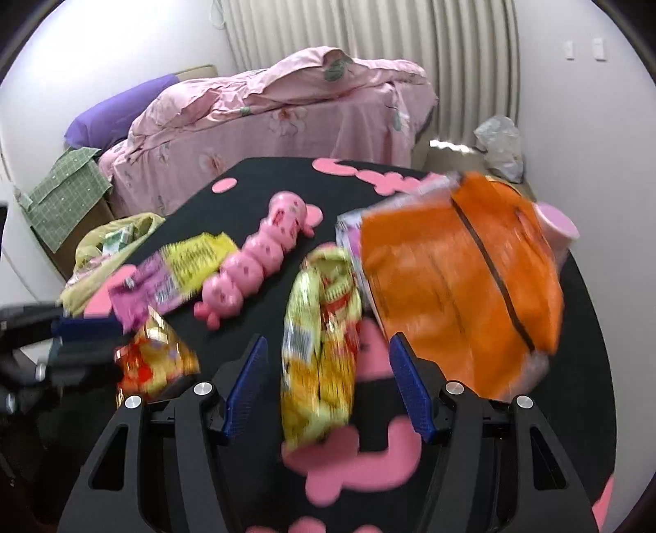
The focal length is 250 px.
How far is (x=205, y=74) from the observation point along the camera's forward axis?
5.553 feet

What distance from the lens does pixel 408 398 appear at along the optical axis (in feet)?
0.280

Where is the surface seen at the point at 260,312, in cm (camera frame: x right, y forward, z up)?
(-5.1, 18.2, -2.7)

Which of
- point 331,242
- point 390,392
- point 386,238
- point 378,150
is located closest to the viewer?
point 390,392

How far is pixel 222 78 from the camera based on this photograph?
2.082 ft

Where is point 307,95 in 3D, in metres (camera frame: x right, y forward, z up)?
(-0.044, 0.421, 0.368)

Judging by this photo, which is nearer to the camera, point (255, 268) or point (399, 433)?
point (399, 433)

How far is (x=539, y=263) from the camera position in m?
0.107

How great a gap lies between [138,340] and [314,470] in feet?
0.444

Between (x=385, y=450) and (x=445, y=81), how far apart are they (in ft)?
7.533

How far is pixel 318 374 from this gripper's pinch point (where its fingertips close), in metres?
0.017

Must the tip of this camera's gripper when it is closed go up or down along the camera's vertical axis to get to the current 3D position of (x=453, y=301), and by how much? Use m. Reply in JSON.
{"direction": "up", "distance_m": 0.021}

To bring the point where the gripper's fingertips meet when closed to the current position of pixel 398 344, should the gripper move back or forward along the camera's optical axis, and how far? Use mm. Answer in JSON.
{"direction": "back", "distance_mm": 23}

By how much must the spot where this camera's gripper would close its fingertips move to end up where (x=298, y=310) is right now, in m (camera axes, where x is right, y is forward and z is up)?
(-0.019, 0.016, 0.017)

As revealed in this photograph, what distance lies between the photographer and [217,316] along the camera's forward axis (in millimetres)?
165

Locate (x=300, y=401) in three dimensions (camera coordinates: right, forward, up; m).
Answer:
(-0.013, 0.107, -0.058)

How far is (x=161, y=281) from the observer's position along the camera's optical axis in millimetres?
195

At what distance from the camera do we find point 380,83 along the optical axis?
499 mm

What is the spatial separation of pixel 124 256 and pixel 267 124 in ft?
1.411

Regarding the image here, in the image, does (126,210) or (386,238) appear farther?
(126,210)

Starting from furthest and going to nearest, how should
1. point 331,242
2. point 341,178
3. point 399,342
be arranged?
1. point 341,178
2. point 331,242
3. point 399,342

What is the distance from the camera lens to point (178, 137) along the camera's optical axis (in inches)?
25.34

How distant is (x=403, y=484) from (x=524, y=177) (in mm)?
1877

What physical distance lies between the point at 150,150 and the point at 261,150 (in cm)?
62.2

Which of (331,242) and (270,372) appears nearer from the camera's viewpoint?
(270,372)

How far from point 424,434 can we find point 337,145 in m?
0.514

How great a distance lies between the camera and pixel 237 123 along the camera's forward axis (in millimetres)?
530
